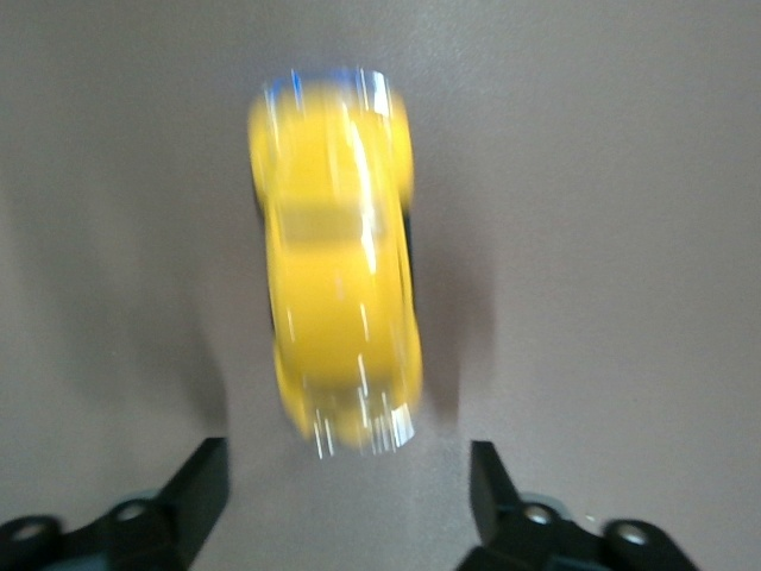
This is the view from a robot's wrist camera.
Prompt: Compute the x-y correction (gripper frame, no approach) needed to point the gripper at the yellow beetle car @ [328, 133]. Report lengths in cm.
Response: left by 0.3 cm / up by 10.3 cm

